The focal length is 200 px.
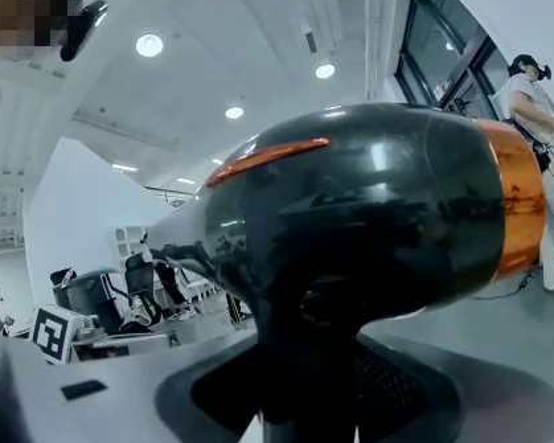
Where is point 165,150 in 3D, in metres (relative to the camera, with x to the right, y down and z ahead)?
(-4.665, -2.949, 7.645)

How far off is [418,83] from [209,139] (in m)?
7.424

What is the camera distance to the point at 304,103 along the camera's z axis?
261.61 inches

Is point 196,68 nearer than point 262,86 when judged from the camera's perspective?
Yes

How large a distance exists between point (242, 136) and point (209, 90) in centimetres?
259.8

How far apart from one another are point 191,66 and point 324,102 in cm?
457.1

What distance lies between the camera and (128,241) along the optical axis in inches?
138.03

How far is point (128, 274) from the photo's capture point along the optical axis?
6.885 ft

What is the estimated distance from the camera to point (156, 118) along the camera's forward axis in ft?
19.455

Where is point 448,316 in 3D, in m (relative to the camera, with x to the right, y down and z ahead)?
(1.190, 0.677, 0.973)

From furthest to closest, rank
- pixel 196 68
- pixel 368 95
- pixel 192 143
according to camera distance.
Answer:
1. pixel 192 143
2. pixel 368 95
3. pixel 196 68

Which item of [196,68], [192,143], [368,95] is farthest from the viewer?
[192,143]

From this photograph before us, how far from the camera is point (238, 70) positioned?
5099 millimetres

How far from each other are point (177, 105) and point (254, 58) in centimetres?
283.1

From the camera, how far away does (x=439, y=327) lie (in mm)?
929

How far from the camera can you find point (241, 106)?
6.522 meters

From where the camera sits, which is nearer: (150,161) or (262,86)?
(262,86)

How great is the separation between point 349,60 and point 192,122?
222.65 inches

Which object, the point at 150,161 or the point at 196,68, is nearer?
the point at 196,68

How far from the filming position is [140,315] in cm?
185.0

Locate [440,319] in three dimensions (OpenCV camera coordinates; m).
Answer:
(1.131, 0.695, 0.994)

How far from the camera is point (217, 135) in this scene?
301.50 inches

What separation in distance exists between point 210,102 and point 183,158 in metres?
3.279
